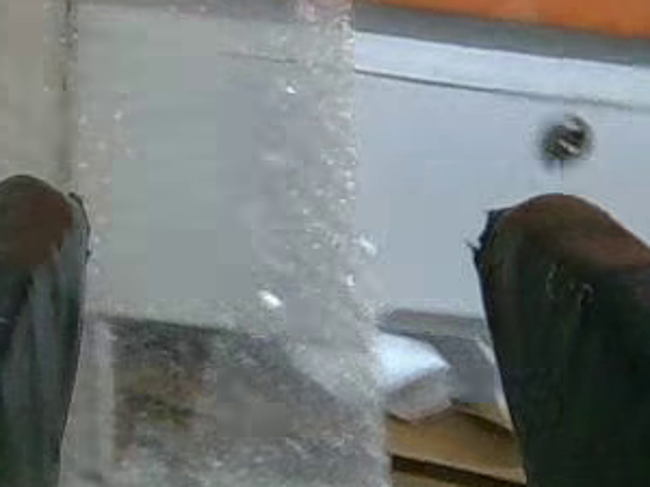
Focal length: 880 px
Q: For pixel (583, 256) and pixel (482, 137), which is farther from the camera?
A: It's pixel (482, 137).
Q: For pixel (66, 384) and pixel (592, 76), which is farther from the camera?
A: It's pixel (592, 76).
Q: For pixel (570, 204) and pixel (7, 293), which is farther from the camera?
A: It's pixel (570, 204).
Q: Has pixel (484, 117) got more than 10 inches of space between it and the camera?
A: yes
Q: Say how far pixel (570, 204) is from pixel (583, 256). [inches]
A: Somewhere around 0.5 inches.
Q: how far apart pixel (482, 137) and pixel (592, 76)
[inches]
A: Around 1.9 inches, point to point.
